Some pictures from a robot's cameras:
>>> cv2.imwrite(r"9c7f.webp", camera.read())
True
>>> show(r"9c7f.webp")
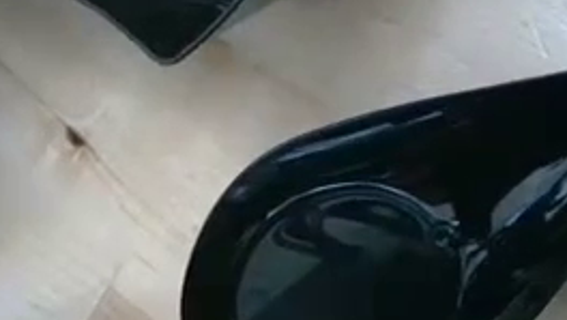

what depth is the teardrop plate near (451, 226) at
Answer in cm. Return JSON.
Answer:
{"estimate_cm": 9.7}
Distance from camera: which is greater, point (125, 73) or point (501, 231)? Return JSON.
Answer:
{"estimate": "point (125, 73)"}
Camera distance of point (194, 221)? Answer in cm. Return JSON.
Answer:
{"estimate_cm": 14.2}
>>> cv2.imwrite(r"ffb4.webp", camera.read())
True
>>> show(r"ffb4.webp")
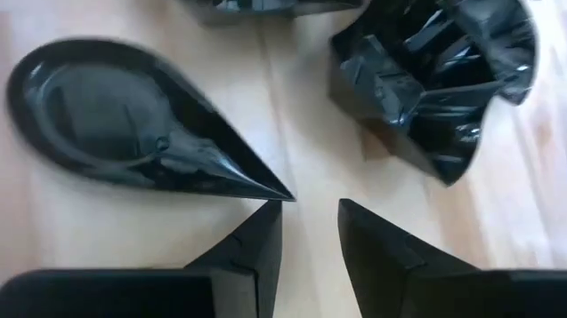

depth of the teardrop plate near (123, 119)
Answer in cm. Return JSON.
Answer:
{"estimate_cm": 9.7}
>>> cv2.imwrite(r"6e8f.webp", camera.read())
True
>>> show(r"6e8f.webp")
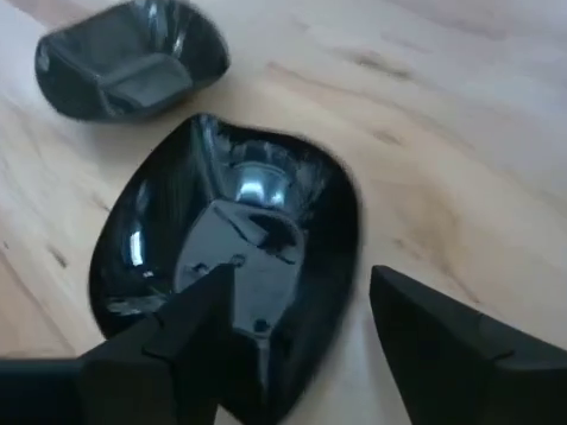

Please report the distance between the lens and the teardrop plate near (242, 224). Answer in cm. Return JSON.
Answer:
{"estimate_cm": 13.3}
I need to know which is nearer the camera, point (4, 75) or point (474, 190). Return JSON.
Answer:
{"estimate": "point (474, 190)"}
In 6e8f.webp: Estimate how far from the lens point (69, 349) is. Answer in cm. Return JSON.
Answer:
{"estimate_cm": 13.2}
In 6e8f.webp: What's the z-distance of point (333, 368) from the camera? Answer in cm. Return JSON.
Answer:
{"estimate_cm": 11.9}
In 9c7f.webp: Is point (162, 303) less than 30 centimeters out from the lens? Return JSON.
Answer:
{"estimate": true}
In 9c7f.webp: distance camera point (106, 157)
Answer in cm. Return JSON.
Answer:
{"estimate_cm": 15.3}
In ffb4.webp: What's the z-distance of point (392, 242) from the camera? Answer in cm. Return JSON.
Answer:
{"estimate_cm": 7.1}
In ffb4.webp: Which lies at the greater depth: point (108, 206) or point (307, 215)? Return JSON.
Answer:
{"estimate": "point (307, 215)"}
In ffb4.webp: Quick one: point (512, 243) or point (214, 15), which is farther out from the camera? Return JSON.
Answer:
{"estimate": "point (512, 243)"}
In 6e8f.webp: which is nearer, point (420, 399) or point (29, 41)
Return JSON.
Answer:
{"estimate": "point (420, 399)"}
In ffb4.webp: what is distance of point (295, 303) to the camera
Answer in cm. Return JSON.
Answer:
{"estimate_cm": 12.5}
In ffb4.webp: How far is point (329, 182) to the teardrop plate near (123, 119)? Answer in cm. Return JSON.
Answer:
{"estimate_cm": 9.3}
